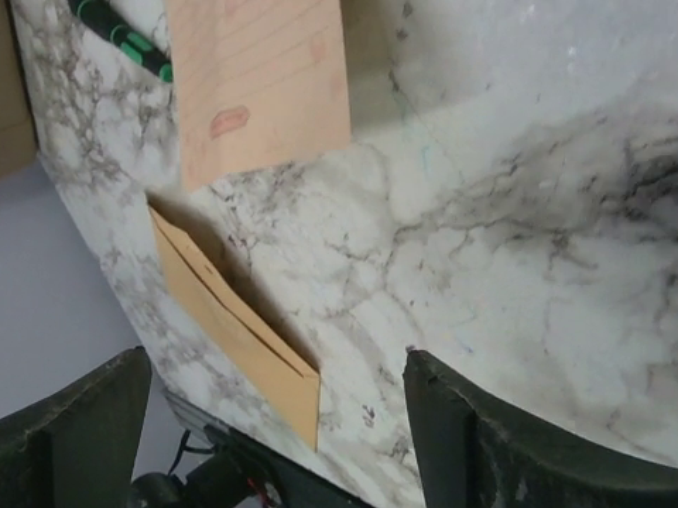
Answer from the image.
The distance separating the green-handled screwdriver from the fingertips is 27.9 cm.
